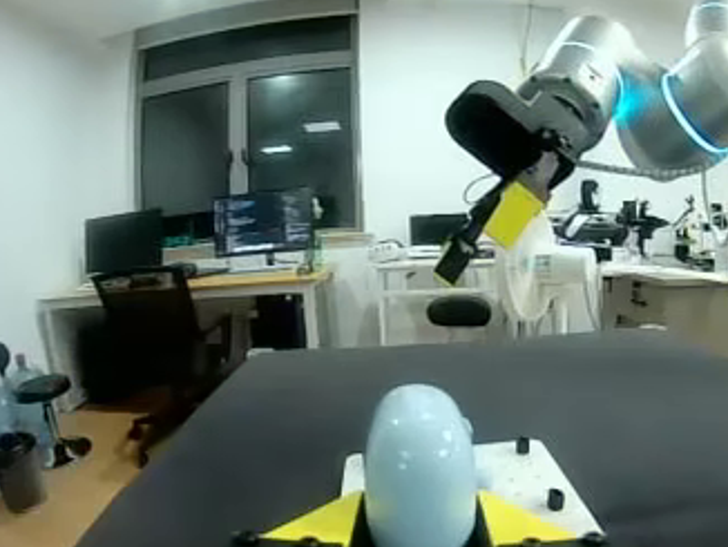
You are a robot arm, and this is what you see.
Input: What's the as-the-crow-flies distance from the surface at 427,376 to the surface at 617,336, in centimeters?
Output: 34.4 cm
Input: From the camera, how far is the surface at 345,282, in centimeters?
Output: 263.2 cm
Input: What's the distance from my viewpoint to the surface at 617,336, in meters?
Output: 0.666 m
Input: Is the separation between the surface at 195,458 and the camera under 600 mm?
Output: yep
